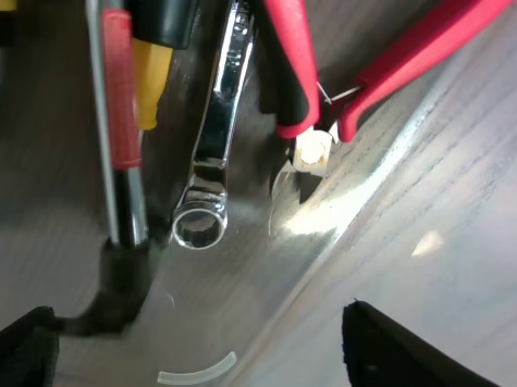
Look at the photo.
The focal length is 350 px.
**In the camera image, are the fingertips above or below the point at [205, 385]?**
In the camera image, the fingertips are above the point at [205, 385].

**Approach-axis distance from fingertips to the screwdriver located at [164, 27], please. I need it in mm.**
Around 28 mm forward.

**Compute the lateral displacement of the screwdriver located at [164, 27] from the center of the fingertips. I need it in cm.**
About 1.1 cm to the left, I think.

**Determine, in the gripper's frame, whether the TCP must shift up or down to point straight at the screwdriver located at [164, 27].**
It's up.

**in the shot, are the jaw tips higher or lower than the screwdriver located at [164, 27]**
The jaw tips are lower in the shot.

